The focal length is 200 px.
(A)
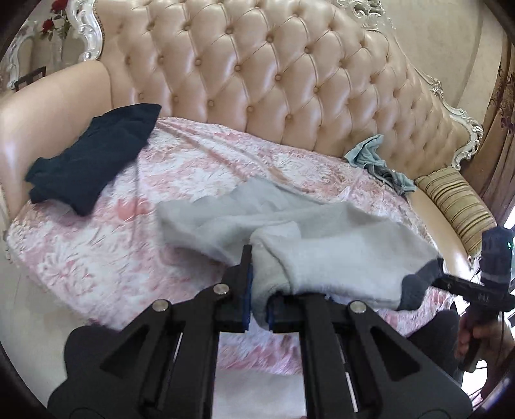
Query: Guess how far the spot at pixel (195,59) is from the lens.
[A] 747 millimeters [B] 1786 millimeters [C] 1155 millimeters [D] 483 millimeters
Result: D
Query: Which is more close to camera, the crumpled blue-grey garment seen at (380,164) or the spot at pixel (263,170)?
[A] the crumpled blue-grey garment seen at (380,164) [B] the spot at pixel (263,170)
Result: B
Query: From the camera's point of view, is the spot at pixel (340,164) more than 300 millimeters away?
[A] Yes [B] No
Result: A
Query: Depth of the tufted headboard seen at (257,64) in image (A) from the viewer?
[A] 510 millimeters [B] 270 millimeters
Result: A
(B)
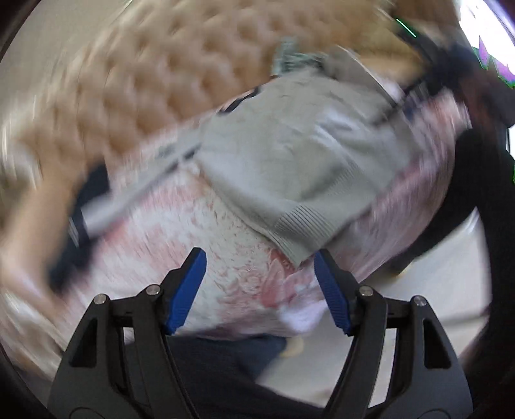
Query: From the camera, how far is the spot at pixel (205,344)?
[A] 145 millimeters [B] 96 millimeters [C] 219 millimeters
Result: C
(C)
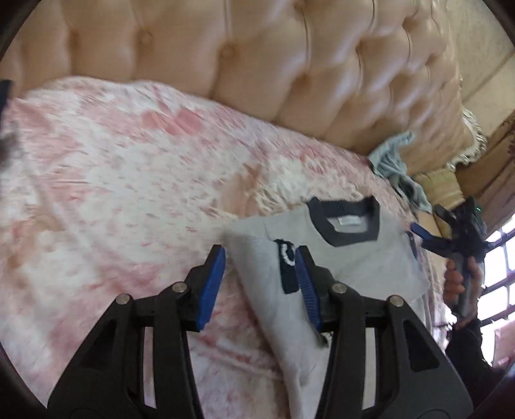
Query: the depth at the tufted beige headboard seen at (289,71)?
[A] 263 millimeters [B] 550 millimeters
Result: A
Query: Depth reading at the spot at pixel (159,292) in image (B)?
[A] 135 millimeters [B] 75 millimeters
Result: B
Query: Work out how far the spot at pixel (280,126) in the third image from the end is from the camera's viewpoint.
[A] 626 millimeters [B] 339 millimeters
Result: A
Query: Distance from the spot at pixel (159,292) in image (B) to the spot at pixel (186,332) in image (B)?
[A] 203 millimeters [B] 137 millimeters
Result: A
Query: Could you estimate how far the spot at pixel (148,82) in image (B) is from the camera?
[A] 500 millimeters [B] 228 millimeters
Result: A
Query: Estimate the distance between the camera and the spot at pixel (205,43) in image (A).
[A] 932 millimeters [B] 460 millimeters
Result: B
